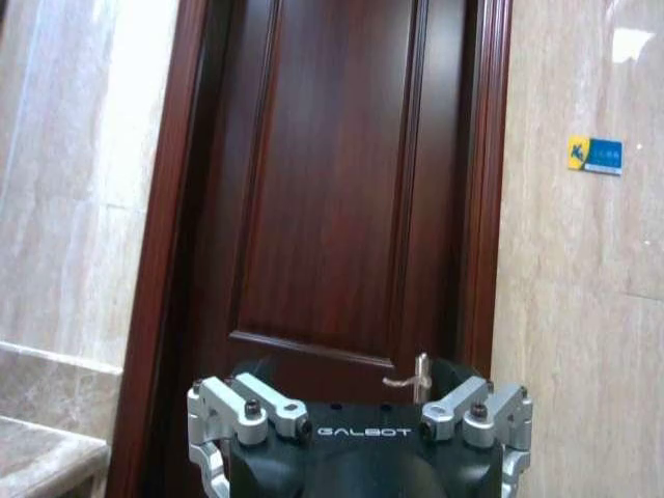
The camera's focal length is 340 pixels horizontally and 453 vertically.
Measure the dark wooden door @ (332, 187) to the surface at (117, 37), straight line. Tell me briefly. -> approx 64.0 centimetres
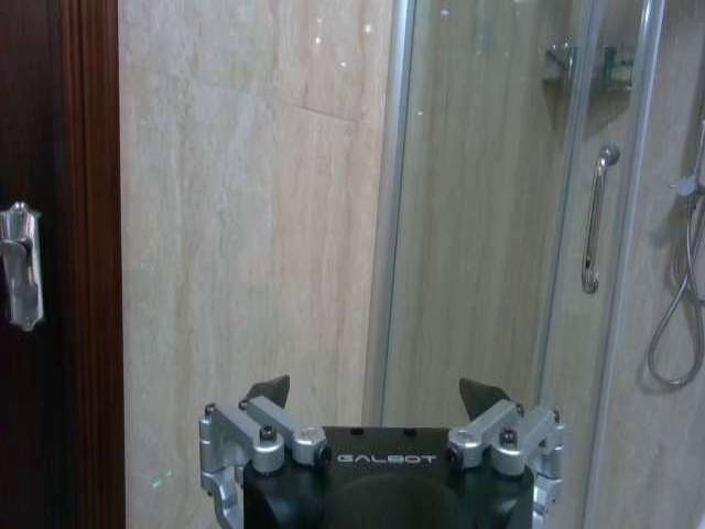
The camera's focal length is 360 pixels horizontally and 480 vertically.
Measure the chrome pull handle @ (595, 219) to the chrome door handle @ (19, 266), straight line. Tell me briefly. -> approx 86.4 centimetres
